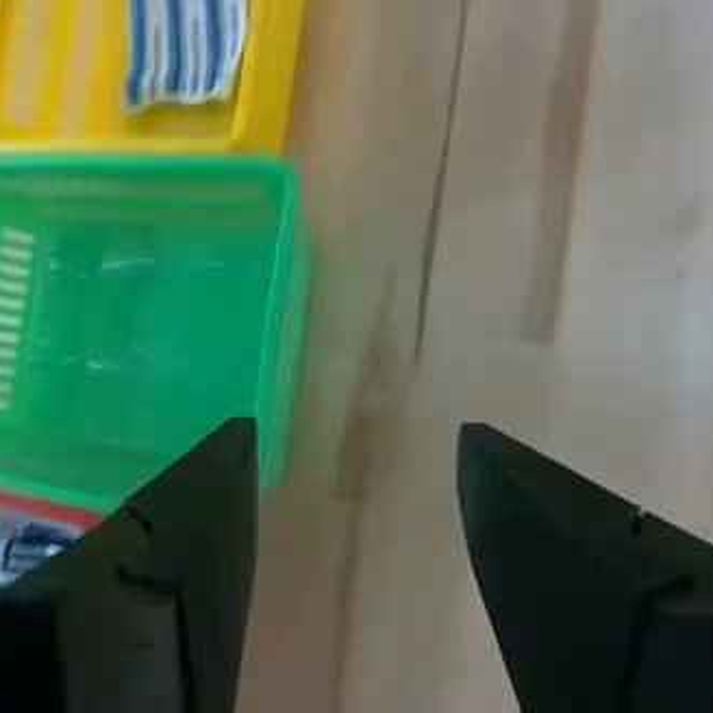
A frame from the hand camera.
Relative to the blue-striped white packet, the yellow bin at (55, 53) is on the left in the image.
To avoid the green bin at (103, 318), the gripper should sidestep right.
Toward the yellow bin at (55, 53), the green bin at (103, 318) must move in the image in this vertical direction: up.
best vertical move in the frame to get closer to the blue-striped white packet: up
